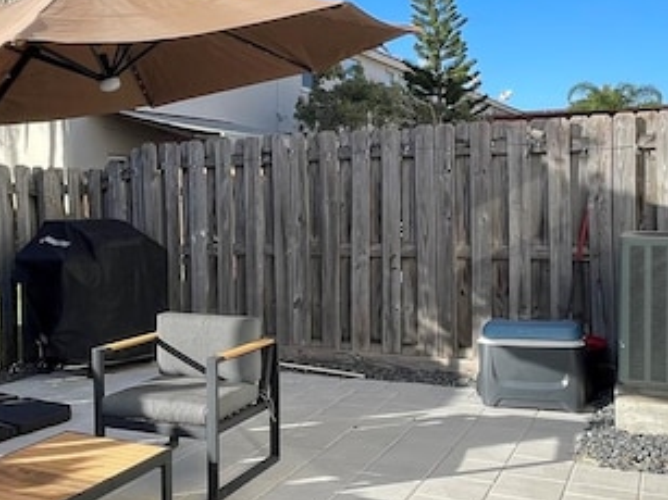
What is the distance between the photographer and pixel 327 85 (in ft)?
54.7

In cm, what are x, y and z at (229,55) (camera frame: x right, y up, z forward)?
(-68, 127, 489)

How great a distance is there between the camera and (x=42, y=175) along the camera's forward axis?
690cm

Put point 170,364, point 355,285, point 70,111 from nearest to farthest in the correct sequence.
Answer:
point 170,364 < point 70,111 < point 355,285

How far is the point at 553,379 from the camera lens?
5.55 meters

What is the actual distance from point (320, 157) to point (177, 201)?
5.05ft

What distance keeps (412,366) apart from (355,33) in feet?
10.8

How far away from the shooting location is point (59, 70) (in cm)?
511

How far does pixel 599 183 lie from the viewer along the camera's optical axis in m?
5.92

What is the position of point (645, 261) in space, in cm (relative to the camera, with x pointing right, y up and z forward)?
(178, -6, 475)

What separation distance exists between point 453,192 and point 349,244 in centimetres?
103

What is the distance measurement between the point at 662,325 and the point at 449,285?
1.96 m

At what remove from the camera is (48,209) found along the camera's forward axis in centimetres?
694

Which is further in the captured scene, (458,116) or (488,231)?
(458,116)

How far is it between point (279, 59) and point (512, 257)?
2582 mm

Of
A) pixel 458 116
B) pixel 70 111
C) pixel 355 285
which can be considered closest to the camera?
pixel 70 111

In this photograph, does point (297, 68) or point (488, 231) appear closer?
point (297, 68)

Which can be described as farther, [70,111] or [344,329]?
[344,329]

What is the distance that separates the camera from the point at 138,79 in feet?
17.5

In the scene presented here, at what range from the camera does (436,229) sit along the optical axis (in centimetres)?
642

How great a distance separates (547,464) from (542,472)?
6.3 inches

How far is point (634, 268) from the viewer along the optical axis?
479 cm

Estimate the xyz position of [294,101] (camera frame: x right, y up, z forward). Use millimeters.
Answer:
(-856, 3152, 16048)
